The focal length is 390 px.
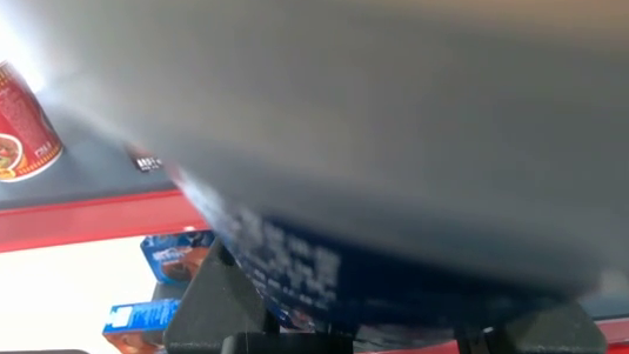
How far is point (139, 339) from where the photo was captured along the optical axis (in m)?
0.598

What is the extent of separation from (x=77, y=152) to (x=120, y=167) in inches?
2.14

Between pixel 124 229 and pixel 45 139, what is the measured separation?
11.0 cm

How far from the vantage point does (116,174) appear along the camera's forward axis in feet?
1.156

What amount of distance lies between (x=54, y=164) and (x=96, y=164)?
4.2 cm

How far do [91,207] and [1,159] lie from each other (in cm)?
8.7

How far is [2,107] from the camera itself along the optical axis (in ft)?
1.045

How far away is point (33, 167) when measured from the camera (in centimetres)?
35.7

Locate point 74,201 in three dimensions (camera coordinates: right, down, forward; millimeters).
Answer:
(-204, 21, 338)

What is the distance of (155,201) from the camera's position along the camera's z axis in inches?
13.34

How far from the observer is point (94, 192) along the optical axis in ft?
1.121

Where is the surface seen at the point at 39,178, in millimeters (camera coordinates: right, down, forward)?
(-247, 1, 357)

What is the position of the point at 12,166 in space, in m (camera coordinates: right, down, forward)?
(-0.264, -0.009, 0.348)

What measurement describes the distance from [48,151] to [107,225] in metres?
0.091

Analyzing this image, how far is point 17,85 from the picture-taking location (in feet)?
1.065

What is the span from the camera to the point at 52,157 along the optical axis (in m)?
0.366

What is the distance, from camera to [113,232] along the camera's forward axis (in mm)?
352
